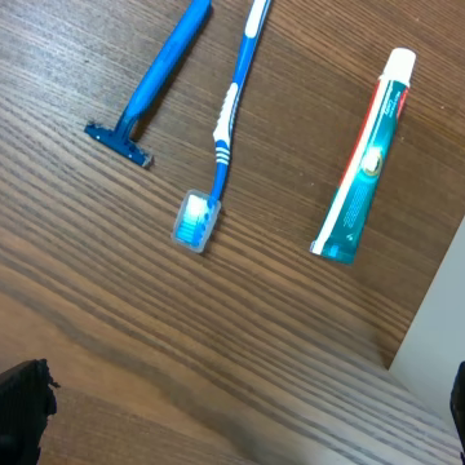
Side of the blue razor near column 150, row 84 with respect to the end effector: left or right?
left
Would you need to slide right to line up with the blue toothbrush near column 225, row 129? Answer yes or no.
no
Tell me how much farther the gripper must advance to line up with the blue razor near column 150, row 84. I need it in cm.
about 19.8 centimetres
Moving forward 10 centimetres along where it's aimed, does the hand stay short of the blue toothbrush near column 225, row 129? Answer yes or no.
yes
